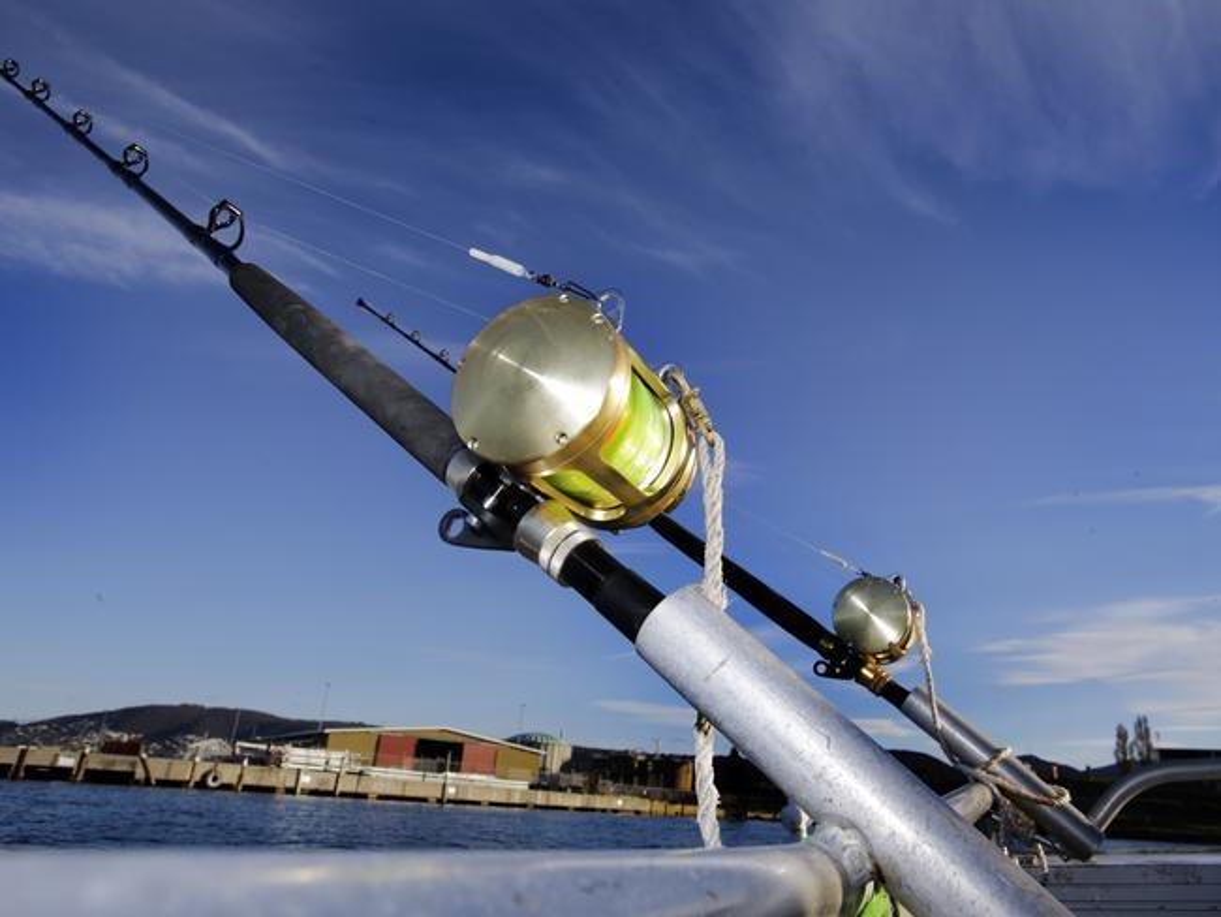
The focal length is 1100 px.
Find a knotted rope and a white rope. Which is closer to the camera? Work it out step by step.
Knotted rope: pixel (996, 756), depth ≈ 150.2 cm
White rope: pixel (707, 585), depth ≈ 93.4 cm
Depths: 93.4 < 150.2
Closer: white rope
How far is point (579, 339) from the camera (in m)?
0.94
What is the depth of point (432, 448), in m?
1.04
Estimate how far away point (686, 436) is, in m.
1.03
